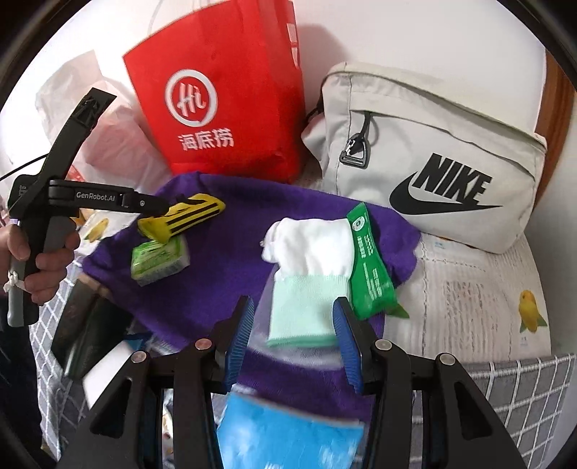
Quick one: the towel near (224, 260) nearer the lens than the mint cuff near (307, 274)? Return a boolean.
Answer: false
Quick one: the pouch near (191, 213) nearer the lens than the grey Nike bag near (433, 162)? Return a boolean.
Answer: false
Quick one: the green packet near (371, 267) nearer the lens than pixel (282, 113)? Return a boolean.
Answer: true
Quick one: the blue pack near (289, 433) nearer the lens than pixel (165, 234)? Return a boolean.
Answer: true
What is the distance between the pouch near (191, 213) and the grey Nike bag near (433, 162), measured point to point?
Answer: approx. 27.6 cm
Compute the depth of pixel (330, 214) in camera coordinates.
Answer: approx. 25.4 cm
